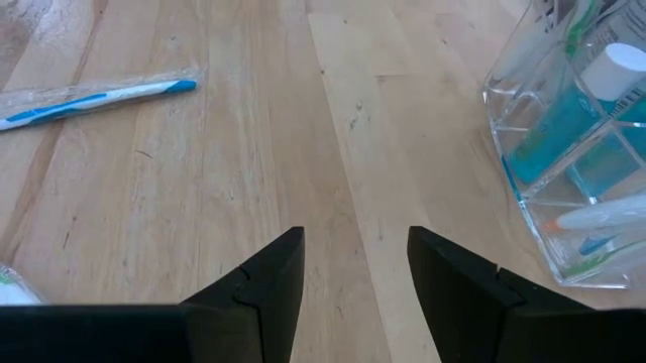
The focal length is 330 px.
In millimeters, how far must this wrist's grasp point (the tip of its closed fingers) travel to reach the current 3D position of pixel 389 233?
95

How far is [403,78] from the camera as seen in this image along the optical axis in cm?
28.5

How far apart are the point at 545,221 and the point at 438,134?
0.09 metres

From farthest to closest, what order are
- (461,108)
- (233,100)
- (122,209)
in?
(461,108), (233,100), (122,209)

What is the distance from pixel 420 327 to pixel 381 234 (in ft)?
0.18

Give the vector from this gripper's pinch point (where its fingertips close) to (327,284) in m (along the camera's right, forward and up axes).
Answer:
(-0.009, 0.068, -0.037)

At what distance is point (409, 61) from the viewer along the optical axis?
0.30 m

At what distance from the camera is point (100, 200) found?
190 mm

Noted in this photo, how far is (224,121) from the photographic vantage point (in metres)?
0.23

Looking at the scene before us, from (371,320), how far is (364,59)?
0.22 m

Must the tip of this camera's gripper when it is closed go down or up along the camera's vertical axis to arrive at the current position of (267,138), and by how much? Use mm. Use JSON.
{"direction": "up", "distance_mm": 50}

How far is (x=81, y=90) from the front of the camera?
9.26 inches

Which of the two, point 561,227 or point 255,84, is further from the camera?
point 255,84

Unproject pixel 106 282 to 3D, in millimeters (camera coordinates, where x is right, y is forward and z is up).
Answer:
(-112, 165, -51)

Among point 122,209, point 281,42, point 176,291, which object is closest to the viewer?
point 176,291

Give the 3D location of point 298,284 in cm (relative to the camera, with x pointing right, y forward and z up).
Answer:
(-0.7, 9.2, -2.9)

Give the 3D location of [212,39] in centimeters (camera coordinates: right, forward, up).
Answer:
(-10.0, 28.8, 12.7)

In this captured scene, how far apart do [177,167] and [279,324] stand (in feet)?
0.55

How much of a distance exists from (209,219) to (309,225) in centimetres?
5.9

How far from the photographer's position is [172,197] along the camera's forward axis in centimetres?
19.6

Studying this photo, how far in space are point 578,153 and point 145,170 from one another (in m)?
0.26

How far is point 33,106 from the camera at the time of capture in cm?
22.2

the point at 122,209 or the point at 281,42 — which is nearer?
the point at 122,209

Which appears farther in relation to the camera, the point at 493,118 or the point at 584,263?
the point at 493,118

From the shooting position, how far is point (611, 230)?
17.5 cm

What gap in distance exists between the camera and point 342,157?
22.8 centimetres

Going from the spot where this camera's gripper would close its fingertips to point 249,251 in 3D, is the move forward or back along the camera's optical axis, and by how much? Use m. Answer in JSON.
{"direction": "forward", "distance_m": 0.074}
